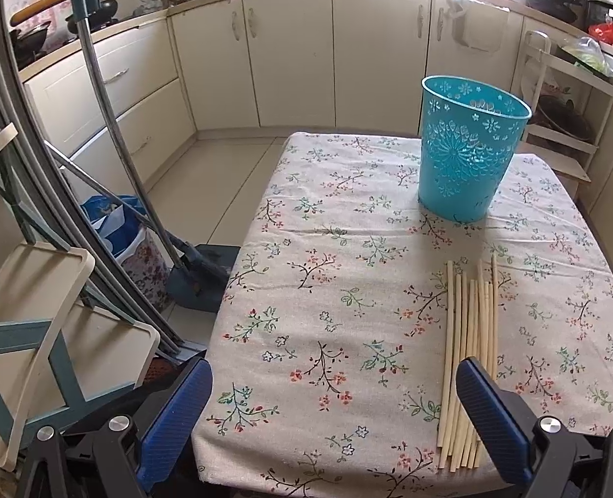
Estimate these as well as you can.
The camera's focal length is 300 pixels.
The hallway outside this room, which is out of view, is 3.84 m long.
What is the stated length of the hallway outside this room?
3.84 m

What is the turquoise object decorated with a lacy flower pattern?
A plastic bin

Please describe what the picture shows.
The picture shows a kitchen with pale cabinets and a table covered by a floral cloth, on which a turquoise bin and a group of thin wooden sticks rest, with gripper fingers visible at the lower edge.

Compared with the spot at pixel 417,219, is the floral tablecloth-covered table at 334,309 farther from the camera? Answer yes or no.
No.

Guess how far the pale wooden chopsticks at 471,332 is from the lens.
10 in.

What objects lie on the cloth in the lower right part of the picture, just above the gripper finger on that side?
Thin wooden sticks, resembling chopsticks

